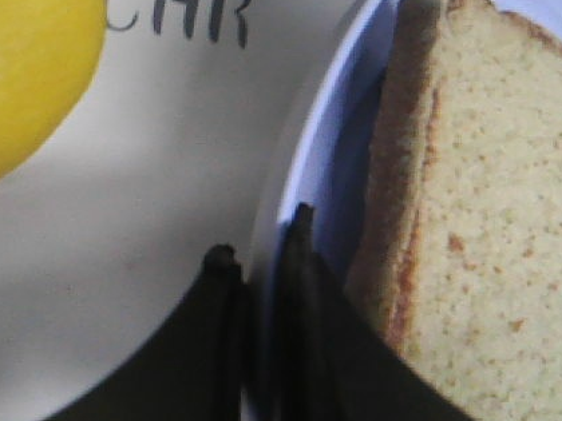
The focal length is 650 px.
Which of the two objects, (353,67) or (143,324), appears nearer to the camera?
(353,67)

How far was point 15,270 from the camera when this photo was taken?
17.1cm

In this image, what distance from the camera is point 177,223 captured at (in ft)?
0.67

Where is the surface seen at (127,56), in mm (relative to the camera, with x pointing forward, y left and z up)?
(200, 48, 48)

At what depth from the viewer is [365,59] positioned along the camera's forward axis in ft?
0.57

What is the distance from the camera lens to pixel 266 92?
0.780 ft

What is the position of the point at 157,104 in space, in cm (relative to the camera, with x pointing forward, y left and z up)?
(20.5, 3.9, 3.3)

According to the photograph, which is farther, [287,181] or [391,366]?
[287,181]

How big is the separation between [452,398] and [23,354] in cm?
10.5

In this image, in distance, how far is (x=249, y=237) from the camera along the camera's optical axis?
0.22m

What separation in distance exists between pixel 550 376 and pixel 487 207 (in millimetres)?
45

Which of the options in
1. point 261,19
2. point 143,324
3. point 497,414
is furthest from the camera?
point 261,19

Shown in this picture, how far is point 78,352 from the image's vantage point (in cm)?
17.9

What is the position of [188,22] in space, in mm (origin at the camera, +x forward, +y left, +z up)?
(218, 32, 64)

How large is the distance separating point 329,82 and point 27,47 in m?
0.06

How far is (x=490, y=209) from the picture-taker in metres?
0.16

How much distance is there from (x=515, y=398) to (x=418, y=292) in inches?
1.54

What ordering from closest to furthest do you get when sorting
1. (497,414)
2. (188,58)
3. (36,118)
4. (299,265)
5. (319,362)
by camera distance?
1. (319,362)
2. (299,265)
3. (36,118)
4. (497,414)
5. (188,58)

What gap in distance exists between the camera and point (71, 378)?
17.7 cm

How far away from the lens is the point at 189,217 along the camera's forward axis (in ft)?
0.68

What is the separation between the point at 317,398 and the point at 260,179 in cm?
15.6

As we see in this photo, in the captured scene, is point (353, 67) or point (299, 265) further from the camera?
point (353, 67)

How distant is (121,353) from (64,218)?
0.04 meters
